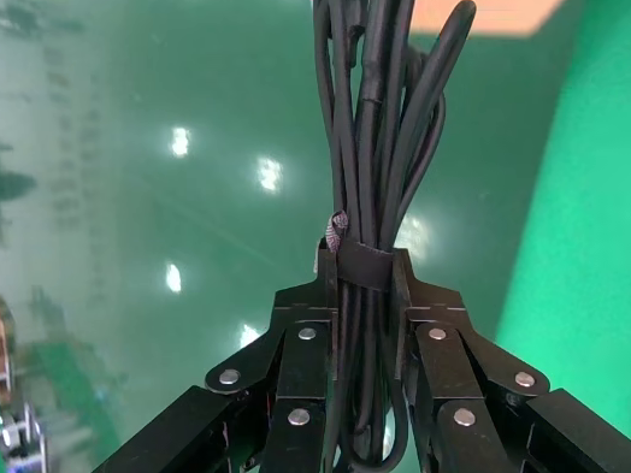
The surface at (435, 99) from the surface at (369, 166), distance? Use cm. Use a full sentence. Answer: The segment joining the surface at (435, 99) and the surface at (369, 166) has a length of 3 centimeters.
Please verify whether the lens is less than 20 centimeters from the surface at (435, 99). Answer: yes
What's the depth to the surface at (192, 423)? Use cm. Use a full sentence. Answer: Along the camera's viewing axis, the surface at (192, 423) is 9 centimeters out.
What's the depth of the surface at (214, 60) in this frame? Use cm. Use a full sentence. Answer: From the lens, the surface at (214, 60) is about 68 centimeters away.
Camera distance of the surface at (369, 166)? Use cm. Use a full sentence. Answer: The distance between the lens and the surface at (369, 166) is 15 centimeters.
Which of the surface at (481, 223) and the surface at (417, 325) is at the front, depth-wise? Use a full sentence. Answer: Measured from the camera, the closer of the surface at (481, 223) and the surface at (417, 325) is the surface at (417, 325).
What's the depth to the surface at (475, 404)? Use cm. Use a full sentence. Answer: The picture puts the surface at (475, 404) at a depth of 9 centimeters.
